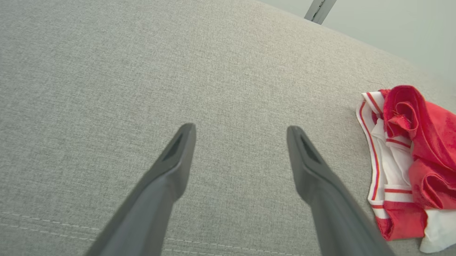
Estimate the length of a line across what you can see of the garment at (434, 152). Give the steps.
True size ≈ 16.2 cm
Opposite edges: (422, 95), (453, 244)
Size in pixels = √((453 − 422)² + (244 − 95)²) = 152 px
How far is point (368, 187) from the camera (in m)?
0.239
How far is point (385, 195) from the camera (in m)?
0.227
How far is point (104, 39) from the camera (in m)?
0.244
